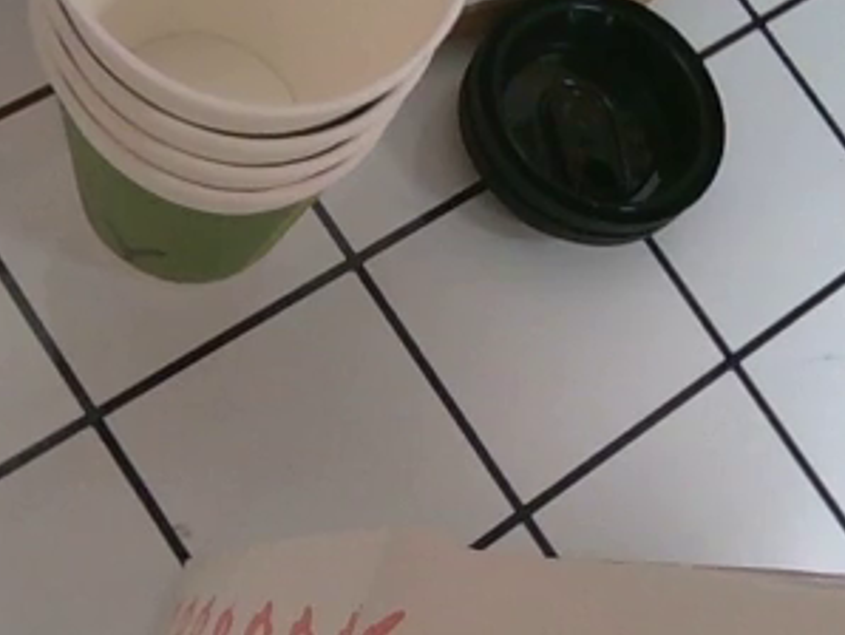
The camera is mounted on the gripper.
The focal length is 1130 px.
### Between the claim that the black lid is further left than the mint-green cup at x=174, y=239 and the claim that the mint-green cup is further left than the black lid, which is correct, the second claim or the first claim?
the second claim

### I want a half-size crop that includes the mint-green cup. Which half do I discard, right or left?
right

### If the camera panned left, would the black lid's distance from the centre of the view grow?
yes

